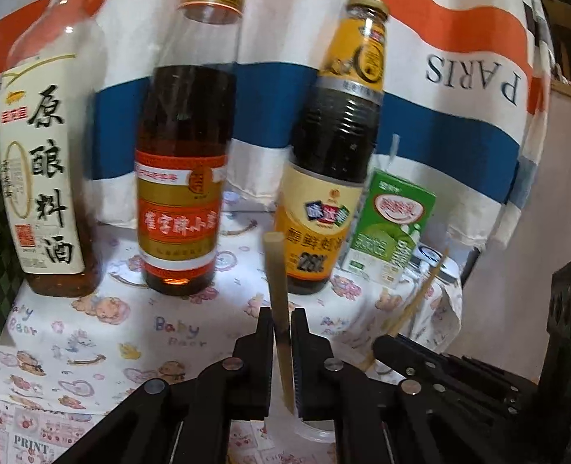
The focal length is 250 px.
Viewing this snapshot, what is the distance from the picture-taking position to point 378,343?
15.4 cm

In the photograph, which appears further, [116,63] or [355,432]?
[116,63]

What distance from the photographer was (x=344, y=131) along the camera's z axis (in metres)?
0.151

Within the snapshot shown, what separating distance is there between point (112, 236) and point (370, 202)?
0.813 ft

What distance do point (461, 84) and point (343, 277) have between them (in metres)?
0.240

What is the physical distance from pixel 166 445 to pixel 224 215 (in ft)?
0.725

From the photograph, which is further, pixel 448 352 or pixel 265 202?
pixel 448 352

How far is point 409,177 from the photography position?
0.254 metres

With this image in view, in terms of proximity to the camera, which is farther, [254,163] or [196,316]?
[254,163]

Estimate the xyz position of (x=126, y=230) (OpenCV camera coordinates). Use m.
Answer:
(-0.157, -0.004, 0.216)

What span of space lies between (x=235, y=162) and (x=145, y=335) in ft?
0.461

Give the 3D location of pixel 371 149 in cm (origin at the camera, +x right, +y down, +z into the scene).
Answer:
(6.0, -5.9, 16.6)

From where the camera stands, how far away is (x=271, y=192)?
194 millimetres

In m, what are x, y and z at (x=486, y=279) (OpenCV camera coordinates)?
(0.292, 0.061, 0.277)

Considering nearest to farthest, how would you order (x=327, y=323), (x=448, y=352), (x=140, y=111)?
(x=140, y=111) < (x=327, y=323) < (x=448, y=352)

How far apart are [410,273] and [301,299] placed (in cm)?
15.4

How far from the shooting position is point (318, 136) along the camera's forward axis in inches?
6.11

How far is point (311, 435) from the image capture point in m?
0.138

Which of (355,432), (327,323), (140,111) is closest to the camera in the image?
(355,432)

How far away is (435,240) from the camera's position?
1.171ft

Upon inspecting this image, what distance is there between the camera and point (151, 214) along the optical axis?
138mm

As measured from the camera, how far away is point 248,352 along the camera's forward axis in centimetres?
8.4

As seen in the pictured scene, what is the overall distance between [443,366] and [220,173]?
0.188 m
